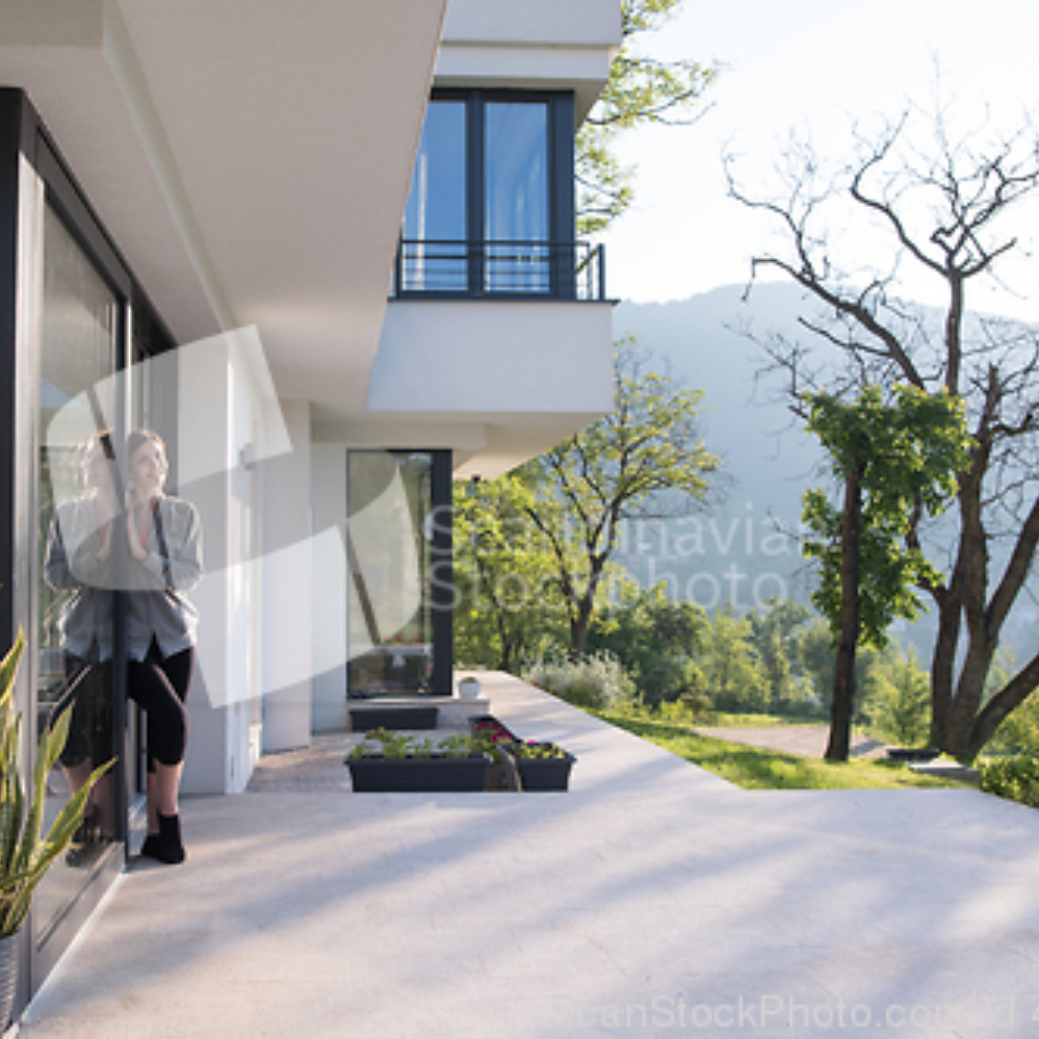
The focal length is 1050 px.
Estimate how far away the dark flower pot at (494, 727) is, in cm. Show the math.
Edge pixels: (472, 736), (522, 740)
True size ≈ 36.2 cm
Apparent size = √((522 − 472)² + (740 − 736)²) = 50 px
Distance from the camera = focal length × true size ÷ apparent size = 1050 × 36.2 ÷ 50 = 760.2 cm
